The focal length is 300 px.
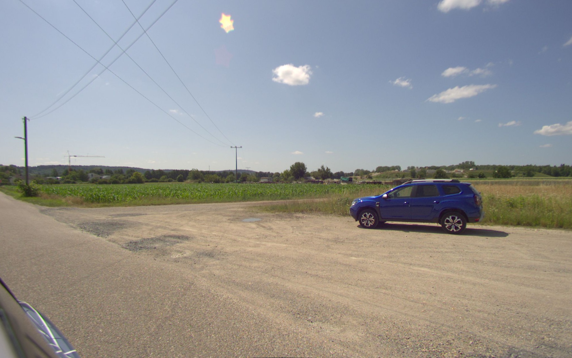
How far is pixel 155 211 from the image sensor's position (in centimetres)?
1740

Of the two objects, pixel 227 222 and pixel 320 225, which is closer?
pixel 320 225

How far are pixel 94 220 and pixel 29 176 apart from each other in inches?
1003

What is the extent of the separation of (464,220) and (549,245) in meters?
2.00

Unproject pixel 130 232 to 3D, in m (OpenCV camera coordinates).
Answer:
(-4.96, 1.74, 9.78)

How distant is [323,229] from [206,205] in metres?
12.1

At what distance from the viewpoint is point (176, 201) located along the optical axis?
2197 centimetres

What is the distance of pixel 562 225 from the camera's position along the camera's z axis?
10.4m

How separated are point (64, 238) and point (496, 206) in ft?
50.1

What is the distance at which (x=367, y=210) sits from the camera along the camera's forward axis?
10.9m

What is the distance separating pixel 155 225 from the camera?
11.4m

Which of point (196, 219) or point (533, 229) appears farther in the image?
point (196, 219)

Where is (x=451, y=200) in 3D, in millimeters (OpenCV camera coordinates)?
(5305, 694, 9279)

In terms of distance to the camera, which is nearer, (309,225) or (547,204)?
(309,225)

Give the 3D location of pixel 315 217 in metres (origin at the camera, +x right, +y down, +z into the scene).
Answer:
(1.58, 1.80, 13.91)

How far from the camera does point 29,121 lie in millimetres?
31435

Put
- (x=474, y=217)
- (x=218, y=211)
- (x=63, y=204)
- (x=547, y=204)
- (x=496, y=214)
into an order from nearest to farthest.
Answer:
(x=474, y=217)
(x=496, y=214)
(x=547, y=204)
(x=218, y=211)
(x=63, y=204)

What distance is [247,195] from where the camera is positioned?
24549mm

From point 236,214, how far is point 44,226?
7858mm

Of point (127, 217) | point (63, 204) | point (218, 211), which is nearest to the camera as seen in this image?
point (127, 217)

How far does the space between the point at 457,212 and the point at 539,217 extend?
4342 mm

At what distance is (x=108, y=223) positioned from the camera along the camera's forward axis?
11.8 metres

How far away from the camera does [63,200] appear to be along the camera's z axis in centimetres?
2351
